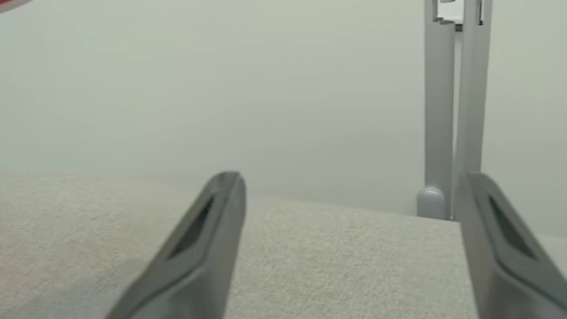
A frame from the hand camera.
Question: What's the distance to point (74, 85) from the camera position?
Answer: about 954 mm

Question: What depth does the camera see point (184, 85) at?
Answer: about 854 mm

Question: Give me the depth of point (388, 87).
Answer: about 707 mm

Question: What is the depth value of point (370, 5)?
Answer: about 673 mm

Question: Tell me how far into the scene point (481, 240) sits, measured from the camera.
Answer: about 90 mm

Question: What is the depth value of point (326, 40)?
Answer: about 719 mm

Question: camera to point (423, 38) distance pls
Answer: about 660 mm

